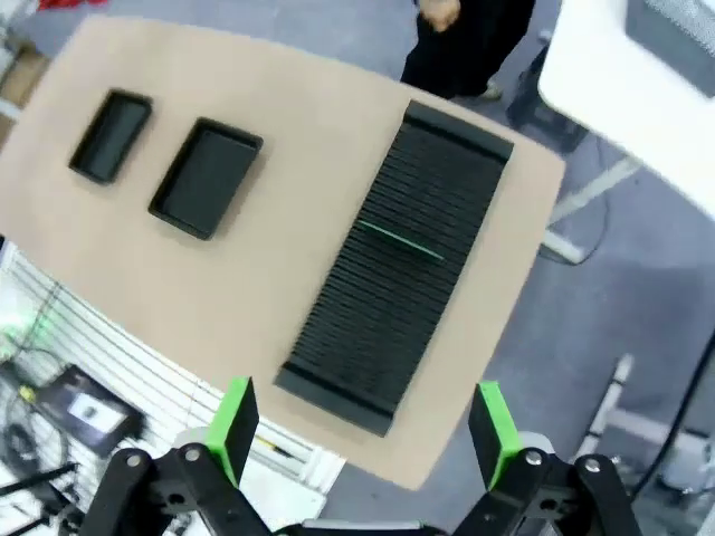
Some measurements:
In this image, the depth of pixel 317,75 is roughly 65.0 centimetres.
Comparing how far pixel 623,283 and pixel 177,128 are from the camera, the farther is pixel 623,283.
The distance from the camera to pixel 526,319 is 149.9 centimetres.
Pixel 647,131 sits 61.1 centimetres from the camera.
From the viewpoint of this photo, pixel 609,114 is 62.0 centimetres away.
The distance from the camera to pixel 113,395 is 72.9 centimetres.
